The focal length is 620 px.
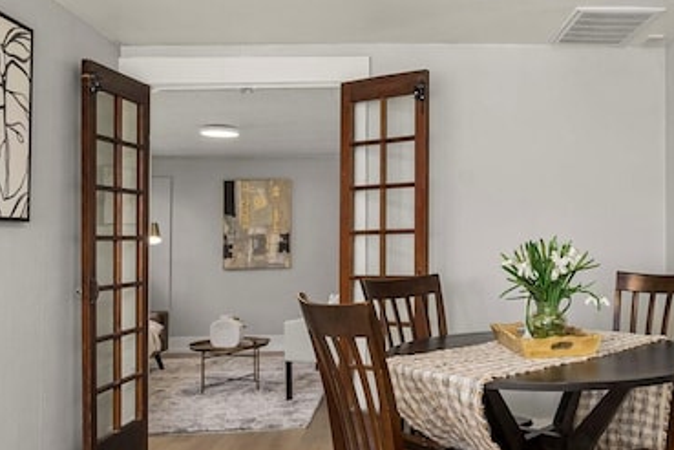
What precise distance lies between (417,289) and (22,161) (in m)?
1.82

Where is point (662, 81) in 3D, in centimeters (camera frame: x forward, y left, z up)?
(363, -192, 84)

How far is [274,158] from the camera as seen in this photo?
8.14m

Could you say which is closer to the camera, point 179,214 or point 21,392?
point 21,392

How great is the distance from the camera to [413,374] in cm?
199

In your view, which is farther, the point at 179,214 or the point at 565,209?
the point at 179,214

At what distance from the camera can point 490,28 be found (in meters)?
3.38

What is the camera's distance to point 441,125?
12.1 feet

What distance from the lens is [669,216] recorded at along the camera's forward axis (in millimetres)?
3536

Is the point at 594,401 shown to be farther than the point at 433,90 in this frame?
No

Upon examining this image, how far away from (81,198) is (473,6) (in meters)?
2.16

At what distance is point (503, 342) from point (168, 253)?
6329 mm

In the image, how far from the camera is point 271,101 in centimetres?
523

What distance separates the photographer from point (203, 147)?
24.6 ft

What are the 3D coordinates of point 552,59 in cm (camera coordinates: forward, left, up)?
(365, -127, 97)

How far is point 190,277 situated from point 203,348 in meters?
2.76

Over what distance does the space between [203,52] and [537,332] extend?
8.43ft

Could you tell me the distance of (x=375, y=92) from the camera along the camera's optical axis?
3576 millimetres

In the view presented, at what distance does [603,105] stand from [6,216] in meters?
3.16

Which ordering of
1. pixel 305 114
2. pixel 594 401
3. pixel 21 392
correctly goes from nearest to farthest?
pixel 594 401
pixel 21 392
pixel 305 114

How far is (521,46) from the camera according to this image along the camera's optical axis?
12.0 ft

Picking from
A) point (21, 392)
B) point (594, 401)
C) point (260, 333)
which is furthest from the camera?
point (260, 333)

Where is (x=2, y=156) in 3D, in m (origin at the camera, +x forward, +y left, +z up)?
(2.60, 1.34, 0.27)
